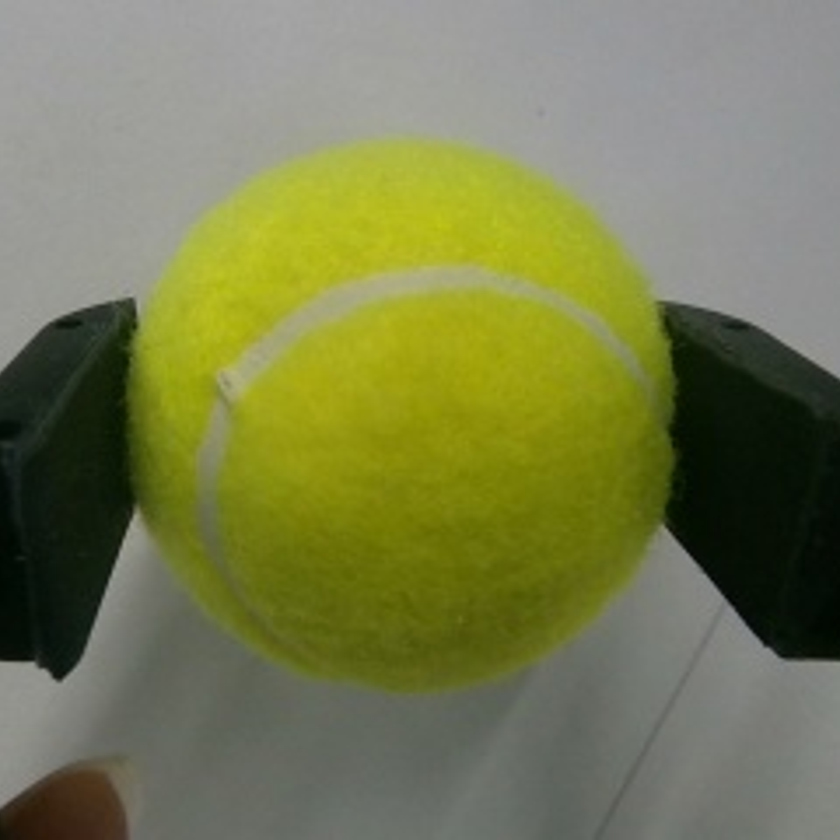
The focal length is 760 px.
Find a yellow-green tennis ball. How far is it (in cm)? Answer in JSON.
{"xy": [400, 372], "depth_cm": 7.9}
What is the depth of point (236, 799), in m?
0.125
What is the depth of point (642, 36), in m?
0.170
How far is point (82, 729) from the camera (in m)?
0.126
